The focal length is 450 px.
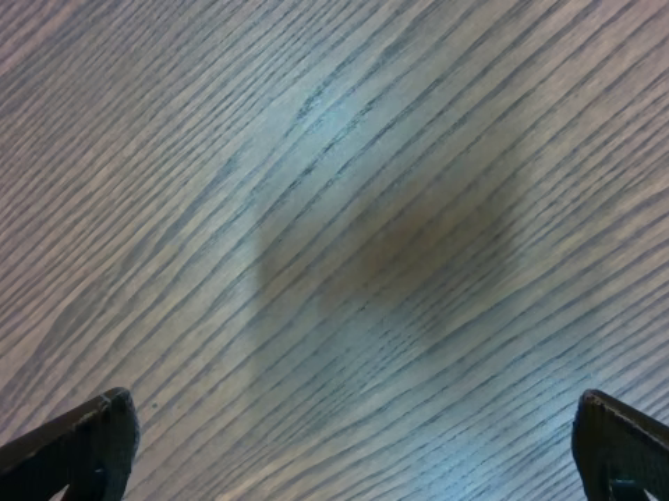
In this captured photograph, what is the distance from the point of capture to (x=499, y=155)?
0.19m

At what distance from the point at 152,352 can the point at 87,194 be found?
80 mm

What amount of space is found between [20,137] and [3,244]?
5.1 centimetres

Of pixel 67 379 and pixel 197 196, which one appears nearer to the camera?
pixel 197 196

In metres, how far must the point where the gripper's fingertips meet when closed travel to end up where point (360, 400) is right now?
0.12

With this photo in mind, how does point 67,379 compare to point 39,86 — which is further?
point 67,379

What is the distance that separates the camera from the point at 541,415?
20.5cm

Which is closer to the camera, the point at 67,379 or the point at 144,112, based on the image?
the point at 144,112

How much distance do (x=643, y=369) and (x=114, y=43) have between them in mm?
275

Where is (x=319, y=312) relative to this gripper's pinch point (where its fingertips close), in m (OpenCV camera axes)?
(-0.010, -0.006, 0.113)

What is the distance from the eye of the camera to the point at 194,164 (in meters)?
0.20

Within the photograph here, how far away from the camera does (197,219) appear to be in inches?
8.14

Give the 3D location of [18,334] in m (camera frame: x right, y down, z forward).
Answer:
(-0.153, 0.041, 0.224)

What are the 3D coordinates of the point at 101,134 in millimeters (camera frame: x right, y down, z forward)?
(-104, -52, 205)

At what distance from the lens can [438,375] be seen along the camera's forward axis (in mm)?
207

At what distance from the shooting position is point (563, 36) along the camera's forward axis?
0.590 ft

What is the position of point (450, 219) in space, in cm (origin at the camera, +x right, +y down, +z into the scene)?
(5.1, -1.4, 19.6)

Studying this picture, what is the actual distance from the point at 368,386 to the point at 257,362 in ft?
0.18

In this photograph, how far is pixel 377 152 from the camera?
0.638 feet

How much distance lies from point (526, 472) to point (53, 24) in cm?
29.5

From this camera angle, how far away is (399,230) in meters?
0.20

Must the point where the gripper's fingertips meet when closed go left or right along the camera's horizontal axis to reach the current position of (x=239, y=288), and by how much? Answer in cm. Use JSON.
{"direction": "left", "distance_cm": 4.7}

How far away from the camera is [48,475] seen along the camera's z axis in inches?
2.78

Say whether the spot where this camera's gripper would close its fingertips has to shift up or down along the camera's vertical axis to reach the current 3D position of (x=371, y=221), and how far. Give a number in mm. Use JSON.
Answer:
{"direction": "up", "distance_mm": 47}

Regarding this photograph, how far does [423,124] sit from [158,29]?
0.396 feet
